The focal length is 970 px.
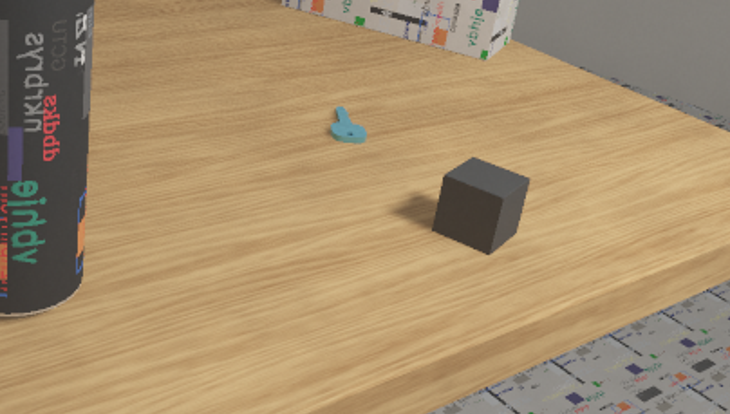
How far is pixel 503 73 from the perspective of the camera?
2.281ft

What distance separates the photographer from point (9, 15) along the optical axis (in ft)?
0.968

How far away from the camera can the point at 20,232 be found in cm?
33.2

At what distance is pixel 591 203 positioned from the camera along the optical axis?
525mm

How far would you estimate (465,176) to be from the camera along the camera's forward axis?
45.6cm
